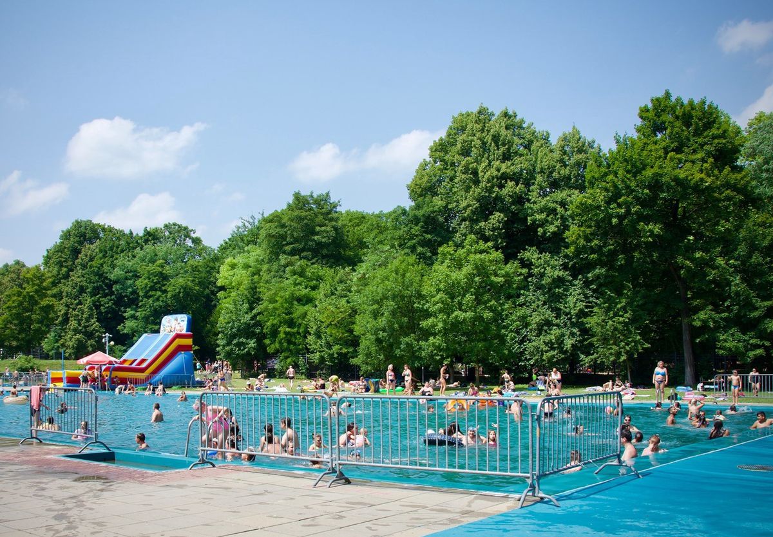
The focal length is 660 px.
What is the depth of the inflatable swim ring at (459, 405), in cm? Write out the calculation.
Edges: (444, 406), (471, 404)
Physical span ≈ 41.1 cm
Apparent span = √((471 - 444)² + (406 - 404)²) = 27 px
Depth = focal length · physical span / apparent span = 660 · 41.1 / 27 = 1004.7 cm
